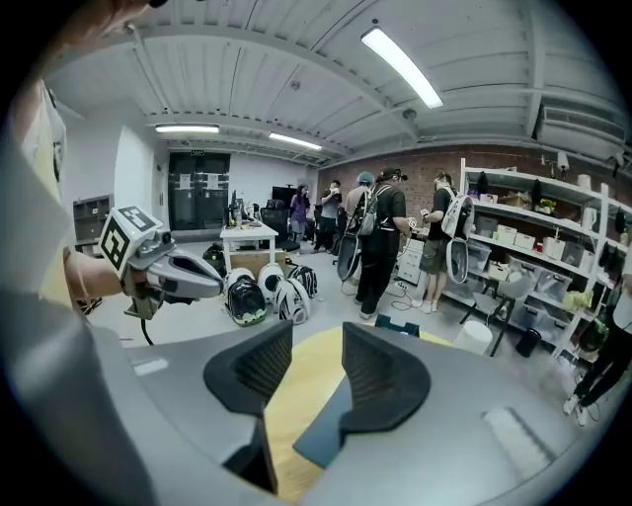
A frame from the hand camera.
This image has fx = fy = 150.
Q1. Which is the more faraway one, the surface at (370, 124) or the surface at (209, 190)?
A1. the surface at (209, 190)

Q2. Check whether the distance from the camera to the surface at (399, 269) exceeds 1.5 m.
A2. yes

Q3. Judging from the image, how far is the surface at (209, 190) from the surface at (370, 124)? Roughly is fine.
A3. 4.7 m

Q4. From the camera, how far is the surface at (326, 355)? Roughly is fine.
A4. 0.3 m

